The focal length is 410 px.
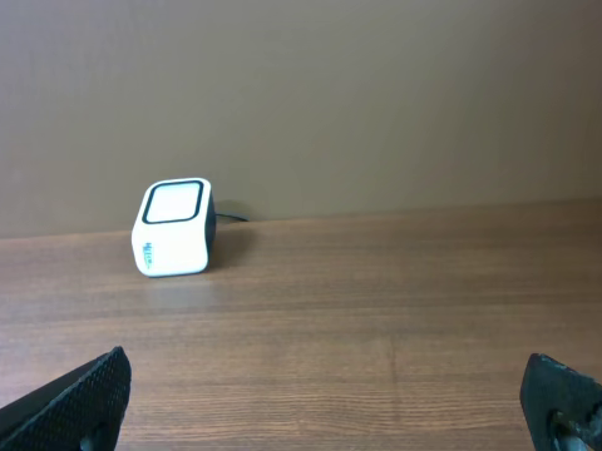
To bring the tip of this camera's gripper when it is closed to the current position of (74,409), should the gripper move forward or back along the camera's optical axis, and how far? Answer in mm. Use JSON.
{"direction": "back", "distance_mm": 17}

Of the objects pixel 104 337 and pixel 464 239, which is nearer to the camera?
pixel 104 337

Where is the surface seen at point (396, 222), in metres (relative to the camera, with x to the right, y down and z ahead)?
(0.144, -0.005, 0.600)

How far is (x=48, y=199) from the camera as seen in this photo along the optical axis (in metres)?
0.65

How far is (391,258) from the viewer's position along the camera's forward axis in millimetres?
508

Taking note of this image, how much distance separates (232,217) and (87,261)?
21.0cm

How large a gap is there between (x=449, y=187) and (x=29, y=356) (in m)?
0.56

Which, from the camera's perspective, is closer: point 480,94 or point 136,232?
point 136,232

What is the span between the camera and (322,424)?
0.30m

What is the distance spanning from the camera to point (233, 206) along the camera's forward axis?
2.090 feet

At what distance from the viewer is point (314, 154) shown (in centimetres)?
59.7

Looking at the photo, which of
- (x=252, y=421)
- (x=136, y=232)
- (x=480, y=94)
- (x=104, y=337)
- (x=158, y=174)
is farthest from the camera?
(x=158, y=174)

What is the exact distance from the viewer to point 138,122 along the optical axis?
1.918 ft

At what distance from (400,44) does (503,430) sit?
459mm

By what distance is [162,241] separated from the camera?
19.09 inches

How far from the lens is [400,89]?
55.3 centimetres

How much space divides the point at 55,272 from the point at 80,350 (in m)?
0.19

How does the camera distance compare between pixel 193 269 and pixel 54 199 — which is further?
pixel 54 199

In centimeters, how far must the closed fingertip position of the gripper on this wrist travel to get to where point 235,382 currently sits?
28.3

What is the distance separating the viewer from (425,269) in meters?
0.48

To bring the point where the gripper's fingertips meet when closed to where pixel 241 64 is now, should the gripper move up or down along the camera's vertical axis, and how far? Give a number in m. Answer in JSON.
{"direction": "up", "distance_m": 0.249}

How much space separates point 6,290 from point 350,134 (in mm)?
490

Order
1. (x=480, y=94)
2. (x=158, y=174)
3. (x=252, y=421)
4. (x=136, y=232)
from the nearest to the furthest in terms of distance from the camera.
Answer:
(x=252, y=421) < (x=136, y=232) < (x=480, y=94) < (x=158, y=174)

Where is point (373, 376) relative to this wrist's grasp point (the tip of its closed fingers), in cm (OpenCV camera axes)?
(5.5, 9.3, 24.5)

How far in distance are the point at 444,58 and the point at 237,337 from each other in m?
0.44

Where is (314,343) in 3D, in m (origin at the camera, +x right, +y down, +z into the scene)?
(0.013, 0.112, 0.385)

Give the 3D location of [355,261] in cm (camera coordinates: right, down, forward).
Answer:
(7.0, 4.5, 51.1)
